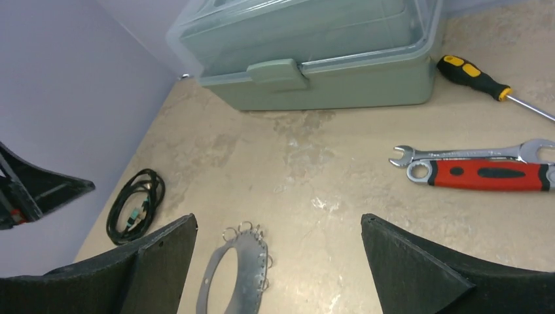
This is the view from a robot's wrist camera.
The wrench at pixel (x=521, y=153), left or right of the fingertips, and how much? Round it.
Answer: About 11 inches right, I think.
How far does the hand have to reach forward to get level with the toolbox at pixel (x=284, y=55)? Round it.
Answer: Close to 13 inches.
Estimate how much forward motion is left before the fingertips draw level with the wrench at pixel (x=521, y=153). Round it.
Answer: Approximately 6 inches.
